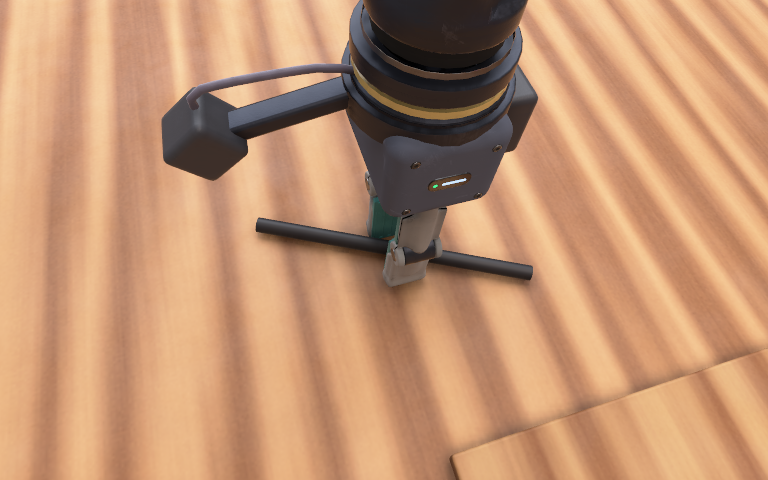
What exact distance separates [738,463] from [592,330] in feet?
0.321

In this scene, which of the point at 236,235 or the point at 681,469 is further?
the point at 236,235

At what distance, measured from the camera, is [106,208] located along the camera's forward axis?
330 millimetres

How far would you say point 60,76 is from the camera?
15.18 inches

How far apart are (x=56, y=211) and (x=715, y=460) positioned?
41.9 cm

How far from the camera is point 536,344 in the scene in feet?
1.001

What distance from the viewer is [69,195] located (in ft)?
1.093

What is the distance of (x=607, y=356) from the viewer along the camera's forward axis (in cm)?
30.5

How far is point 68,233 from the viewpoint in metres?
0.319

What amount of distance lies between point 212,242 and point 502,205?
0.199 meters

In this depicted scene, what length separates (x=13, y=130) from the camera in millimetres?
357

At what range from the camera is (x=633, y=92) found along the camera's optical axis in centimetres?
42.5

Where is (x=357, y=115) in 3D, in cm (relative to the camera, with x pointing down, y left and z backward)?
(-4.7, 1.0, -19.1)

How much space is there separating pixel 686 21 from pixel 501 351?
1.299ft

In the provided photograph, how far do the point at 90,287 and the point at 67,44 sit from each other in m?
0.226

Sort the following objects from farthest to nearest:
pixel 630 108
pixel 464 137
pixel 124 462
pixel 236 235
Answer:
pixel 630 108
pixel 236 235
pixel 124 462
pixel 464 137

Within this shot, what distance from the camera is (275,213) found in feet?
1.109

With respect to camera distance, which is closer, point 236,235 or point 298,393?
point 298,393

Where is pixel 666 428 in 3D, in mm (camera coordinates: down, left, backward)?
(104, -156, -276)

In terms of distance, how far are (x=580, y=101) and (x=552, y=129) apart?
0.044 metres

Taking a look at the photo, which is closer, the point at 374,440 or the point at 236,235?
the point at 374,440

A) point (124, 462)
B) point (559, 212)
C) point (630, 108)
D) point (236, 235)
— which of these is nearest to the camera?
point (124, 462)

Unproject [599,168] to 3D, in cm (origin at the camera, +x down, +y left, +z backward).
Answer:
(-5.4, -16.3, -37.9)
